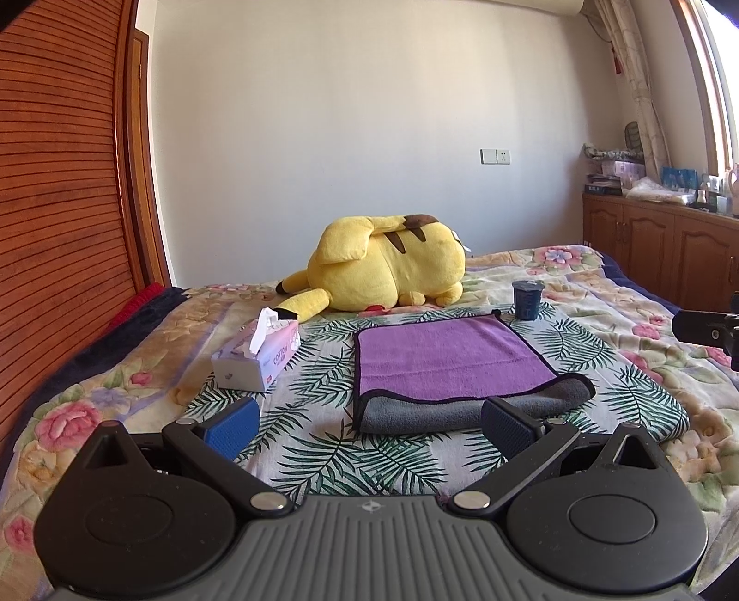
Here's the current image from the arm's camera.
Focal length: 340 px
The z-distance from the camera to the towel located at 444,361 is 50.1 centimetres.
The bed located at 139,370 has a depth from the camera of 52.6 centimetres.
In this photo, of the spot at pixel 342,390 and the spot at pixel 571,262, the one closer to the camera is the spot at pixel 342,390.
Between the spot at pixel 219,89 and the spot at pixel 88,291, the one that comes first in depth is the spot at pixel 88,291.
The vector from the spot at pixel 540,207 to the bed located at 139,370 has a length of 196.0 centimetres.
